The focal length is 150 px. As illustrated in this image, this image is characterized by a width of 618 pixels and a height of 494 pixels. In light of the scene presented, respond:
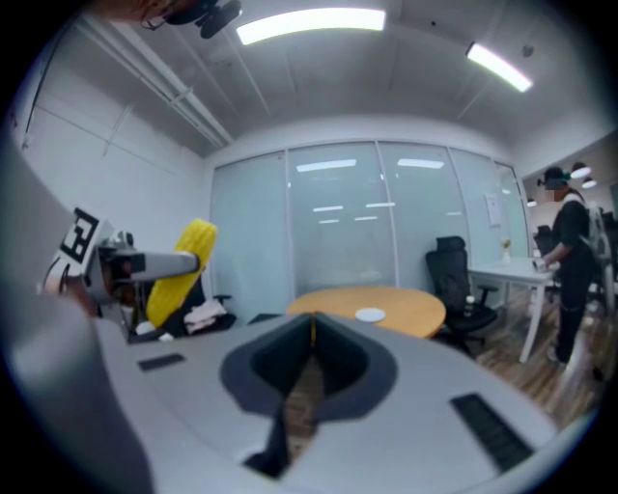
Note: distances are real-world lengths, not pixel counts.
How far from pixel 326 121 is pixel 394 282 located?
2089 mm

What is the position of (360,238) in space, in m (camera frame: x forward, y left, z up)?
(1.428, -0.497, 0.052)

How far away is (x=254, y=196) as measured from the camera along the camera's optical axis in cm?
160.0

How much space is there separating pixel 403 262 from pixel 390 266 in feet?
0.465

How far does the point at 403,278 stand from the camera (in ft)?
4.399

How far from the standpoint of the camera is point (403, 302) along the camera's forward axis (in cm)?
80.8

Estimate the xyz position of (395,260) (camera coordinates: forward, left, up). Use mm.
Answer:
(1363, -856, -165)

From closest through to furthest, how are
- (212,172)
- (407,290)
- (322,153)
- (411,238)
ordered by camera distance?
(407,290), (411,238), (322,153), (212,172)

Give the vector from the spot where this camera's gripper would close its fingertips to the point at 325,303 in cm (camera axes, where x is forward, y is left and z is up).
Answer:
(86.0, -10.7, -36.1)

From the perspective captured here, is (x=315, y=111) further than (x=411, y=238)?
Yes

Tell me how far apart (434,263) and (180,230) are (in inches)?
111.38

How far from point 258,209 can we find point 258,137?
1059 millimetres

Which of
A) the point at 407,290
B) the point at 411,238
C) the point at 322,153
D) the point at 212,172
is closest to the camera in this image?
the point at 407,290

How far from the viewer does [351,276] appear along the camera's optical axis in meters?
1.425

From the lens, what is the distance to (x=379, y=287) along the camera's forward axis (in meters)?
1.274

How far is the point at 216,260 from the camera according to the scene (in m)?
1.629

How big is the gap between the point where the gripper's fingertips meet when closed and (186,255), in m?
0.138

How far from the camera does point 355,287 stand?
137.2 cm

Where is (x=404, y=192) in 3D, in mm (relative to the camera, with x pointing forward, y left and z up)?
(1378, -1004, 558)

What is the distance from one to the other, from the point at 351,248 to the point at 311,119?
68.39 inches

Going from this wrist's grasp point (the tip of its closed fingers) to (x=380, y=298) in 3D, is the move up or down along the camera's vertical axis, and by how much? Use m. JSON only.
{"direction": "down", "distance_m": 0.337}

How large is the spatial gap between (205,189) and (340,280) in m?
2.119

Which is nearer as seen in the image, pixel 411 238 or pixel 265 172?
pixel 411 238

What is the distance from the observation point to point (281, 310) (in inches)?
59.01

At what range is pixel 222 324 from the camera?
3.939ft

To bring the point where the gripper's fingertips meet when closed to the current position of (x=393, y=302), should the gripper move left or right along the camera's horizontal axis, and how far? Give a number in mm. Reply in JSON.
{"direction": "right", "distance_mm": 537}
